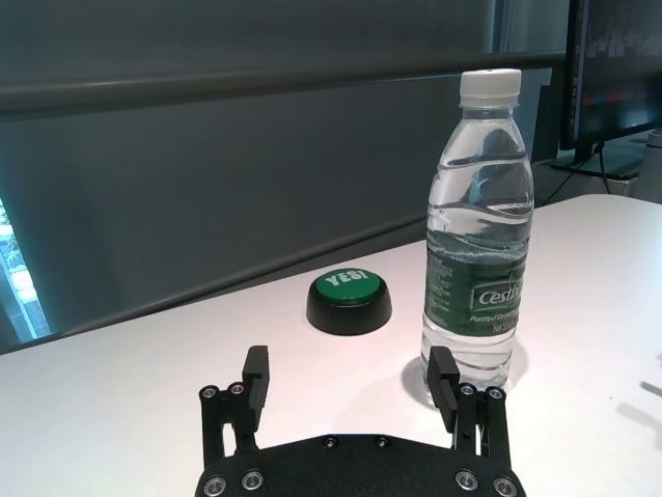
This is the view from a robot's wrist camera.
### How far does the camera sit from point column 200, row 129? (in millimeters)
~759 mm

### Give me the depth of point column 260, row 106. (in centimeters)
~79.7 cm

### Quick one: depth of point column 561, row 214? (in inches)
~25.1 in

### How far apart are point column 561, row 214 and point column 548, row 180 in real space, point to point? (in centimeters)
~59.2 cm

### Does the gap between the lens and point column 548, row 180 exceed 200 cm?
no

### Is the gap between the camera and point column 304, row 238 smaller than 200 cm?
yes

